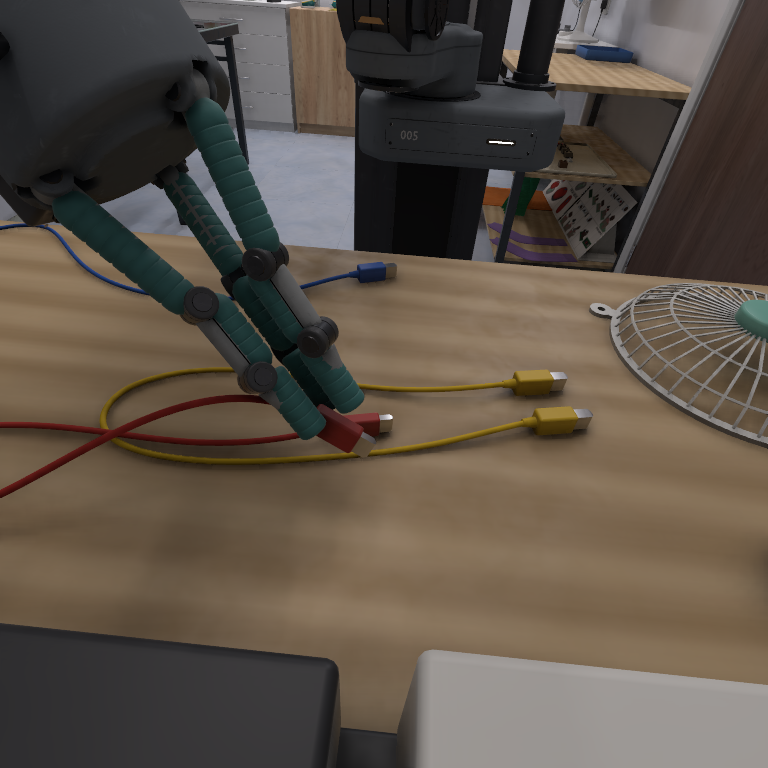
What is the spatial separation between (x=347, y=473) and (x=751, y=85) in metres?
1.579

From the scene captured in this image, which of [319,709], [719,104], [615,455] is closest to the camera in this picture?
[319,709]

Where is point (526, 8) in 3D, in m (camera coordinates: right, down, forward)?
(1.083, -2.854, 3.467)

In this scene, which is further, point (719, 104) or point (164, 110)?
point (719, 104)

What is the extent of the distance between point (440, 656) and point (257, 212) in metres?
0.175

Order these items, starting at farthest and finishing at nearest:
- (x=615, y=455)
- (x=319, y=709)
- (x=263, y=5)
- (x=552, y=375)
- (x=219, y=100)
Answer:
(x=263, y=5) > (x=552, y=375) > (x=615, y=455) > (x=219, y=100) > (x=319, y=709)

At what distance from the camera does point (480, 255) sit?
2.243 metres

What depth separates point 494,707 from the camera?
0.107 metres

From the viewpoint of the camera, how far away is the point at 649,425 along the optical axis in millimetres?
331

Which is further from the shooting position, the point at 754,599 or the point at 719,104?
the point at 719,104

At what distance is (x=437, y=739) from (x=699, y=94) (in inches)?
74.00

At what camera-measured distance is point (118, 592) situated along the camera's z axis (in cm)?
22.4

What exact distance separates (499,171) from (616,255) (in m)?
1.551

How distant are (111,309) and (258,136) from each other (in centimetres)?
382.0

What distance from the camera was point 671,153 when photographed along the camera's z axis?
1.515 metres

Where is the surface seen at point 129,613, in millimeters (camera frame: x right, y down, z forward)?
(-121, 109, 217)

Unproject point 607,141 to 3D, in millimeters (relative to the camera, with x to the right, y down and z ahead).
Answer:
(1081, -1173, 2207)

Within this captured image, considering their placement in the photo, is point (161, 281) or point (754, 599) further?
point (754, 599)

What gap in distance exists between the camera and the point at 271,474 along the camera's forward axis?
0.281 metres

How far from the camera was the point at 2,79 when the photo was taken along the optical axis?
147mm

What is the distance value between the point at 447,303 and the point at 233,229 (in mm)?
2166

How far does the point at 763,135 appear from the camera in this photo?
1.136 metres

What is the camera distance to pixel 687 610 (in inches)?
9.13
